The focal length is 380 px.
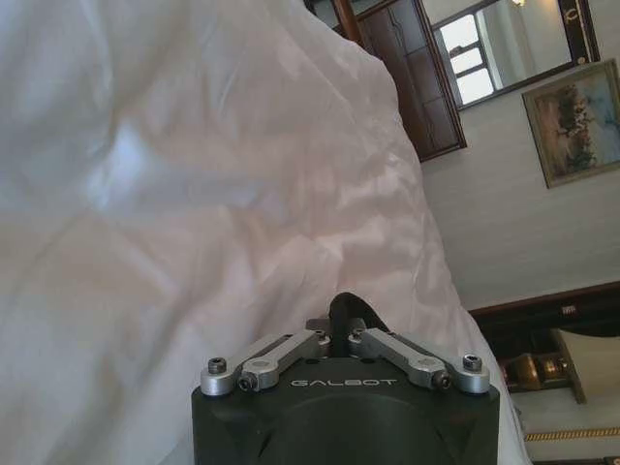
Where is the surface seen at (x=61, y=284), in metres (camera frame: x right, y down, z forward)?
(-0.093, 0.017, 0.141)

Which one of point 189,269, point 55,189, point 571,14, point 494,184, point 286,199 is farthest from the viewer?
point 494,184

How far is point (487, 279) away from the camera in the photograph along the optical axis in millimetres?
3461

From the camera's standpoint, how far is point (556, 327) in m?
3.180

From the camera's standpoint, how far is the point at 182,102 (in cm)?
19.9

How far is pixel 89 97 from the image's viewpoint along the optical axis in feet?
0.476

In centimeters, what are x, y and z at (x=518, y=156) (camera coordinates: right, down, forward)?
(166.9, -65.6, 306.1)

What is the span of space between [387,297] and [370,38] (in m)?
2.648

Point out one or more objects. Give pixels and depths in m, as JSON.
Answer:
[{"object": "duvet", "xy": [194, 194], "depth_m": 0.218}]

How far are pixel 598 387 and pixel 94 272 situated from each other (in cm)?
270.9

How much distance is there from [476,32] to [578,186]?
4.758ft

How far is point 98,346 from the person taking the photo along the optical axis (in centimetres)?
14.4

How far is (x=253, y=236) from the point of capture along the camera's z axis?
0.262m

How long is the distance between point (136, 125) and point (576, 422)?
2.723 metres

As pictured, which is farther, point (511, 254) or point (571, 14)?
point (511, 254)

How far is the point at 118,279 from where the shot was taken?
162 millimetres

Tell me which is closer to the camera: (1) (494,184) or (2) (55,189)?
(2) (55,189)

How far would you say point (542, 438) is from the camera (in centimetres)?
209.9
